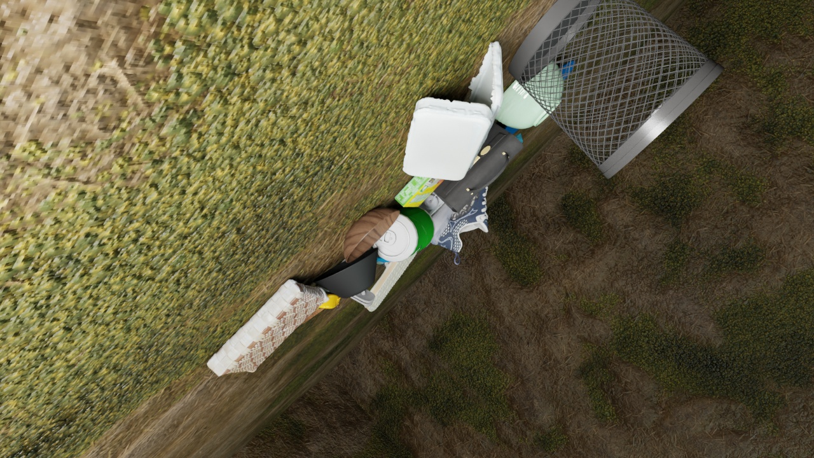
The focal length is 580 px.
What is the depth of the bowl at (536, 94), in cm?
106.7
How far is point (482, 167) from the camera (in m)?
1.027
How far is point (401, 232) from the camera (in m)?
1.034
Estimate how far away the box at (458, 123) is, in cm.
76.9
